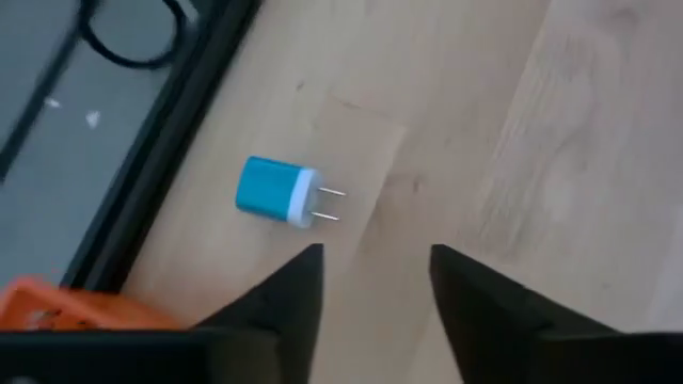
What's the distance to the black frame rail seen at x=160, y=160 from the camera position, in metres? 0.18 m.
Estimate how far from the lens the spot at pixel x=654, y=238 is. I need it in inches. Maybe 7 in.
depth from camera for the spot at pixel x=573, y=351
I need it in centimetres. It's 5 cm away.
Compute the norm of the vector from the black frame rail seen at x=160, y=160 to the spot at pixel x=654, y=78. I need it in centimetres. Somewhere around 26 cm.
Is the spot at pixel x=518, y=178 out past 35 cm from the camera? no
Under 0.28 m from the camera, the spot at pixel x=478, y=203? yes
